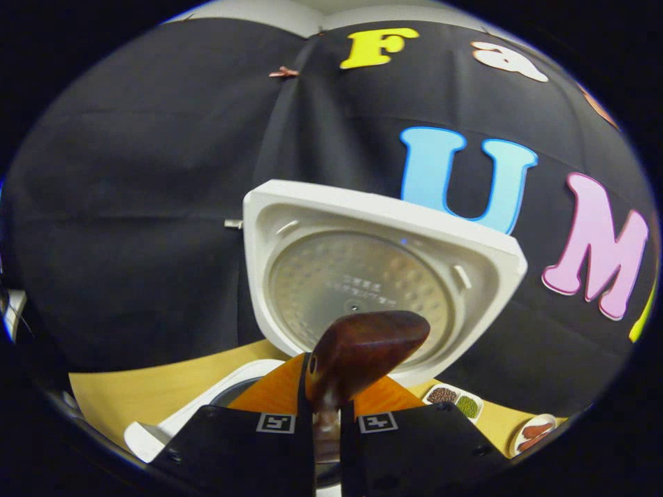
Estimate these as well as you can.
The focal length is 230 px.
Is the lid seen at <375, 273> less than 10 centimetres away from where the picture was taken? no
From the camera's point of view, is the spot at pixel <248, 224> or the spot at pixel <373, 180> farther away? spot at pixel <373, 180>
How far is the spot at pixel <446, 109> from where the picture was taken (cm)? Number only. 40.6
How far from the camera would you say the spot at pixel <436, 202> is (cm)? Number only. 47.6
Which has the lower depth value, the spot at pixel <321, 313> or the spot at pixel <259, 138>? spot at pixel <321, 313>
